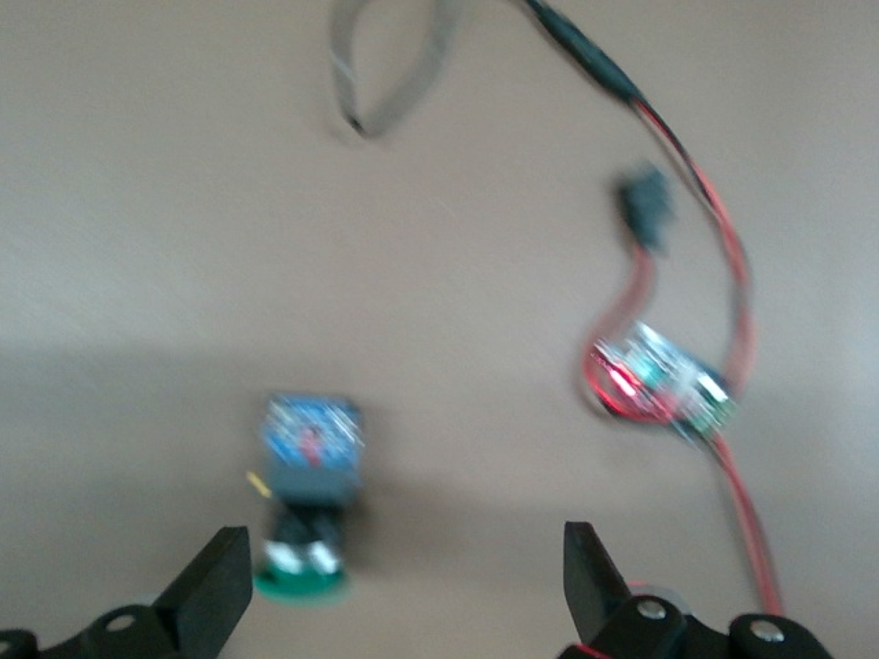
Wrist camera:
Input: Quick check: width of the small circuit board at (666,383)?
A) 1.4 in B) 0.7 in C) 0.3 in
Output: A
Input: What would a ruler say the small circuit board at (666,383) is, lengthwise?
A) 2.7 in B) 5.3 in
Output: A
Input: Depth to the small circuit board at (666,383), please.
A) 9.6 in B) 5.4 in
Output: A
